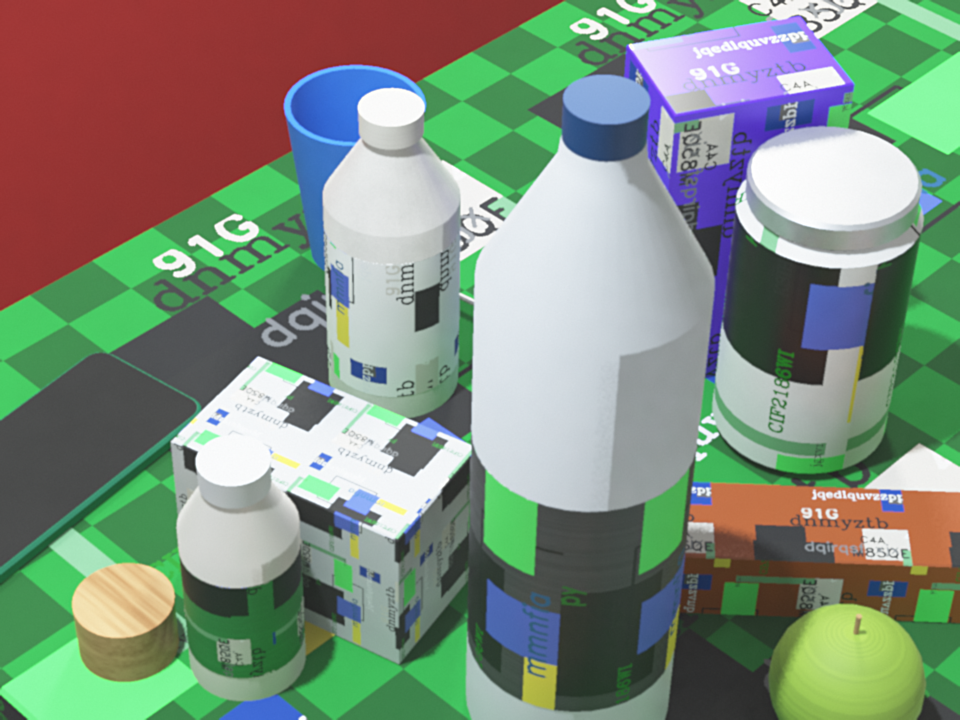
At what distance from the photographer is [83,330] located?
115.5cm

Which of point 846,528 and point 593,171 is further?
point 846,528

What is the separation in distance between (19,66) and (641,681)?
2.197 feet

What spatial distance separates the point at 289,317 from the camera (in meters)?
1.166

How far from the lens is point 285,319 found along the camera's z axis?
45.84 inches

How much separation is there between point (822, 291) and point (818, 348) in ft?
0.109

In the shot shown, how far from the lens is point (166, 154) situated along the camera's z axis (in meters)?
1.532

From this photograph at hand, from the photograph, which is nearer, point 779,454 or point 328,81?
point 779,454

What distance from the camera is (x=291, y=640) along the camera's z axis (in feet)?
3.152

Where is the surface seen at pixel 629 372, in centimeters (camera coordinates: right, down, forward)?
(5.3, 0.4, 79.9)

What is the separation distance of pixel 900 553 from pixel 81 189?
0.698m

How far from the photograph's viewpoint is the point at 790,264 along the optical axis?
0.999 metres

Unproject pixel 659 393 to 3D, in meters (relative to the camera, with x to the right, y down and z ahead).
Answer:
(0.065, 0.012, 0.812)

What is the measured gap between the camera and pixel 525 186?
125.6 cm

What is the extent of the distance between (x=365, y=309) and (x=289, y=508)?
0.524 feet

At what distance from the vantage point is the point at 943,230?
1232mm

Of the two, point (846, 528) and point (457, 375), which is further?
point (457, 375)

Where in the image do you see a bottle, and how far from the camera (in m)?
(584, 427), 0.814 m
